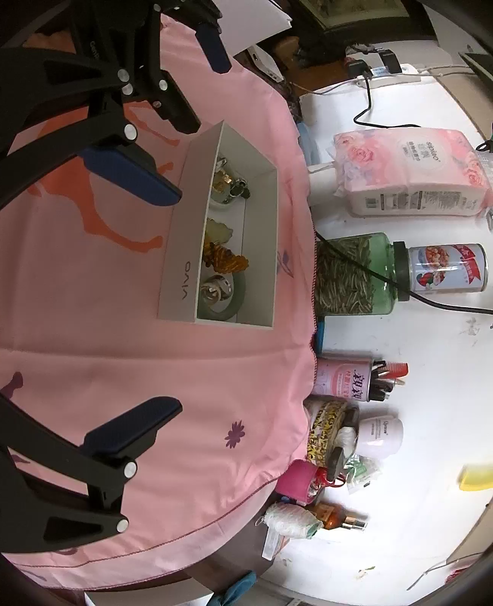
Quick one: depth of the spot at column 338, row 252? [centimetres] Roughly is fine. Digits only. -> 29
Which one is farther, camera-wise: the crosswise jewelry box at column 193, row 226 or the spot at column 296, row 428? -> spot at column 296, row 428
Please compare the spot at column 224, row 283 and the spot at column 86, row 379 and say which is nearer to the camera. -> spot at column 86, row 379
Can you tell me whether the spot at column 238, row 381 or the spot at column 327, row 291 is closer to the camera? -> spot at column 238, row 381
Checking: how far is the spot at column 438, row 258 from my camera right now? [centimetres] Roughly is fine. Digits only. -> 21
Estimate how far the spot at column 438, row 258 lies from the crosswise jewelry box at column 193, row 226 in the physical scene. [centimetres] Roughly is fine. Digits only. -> 28
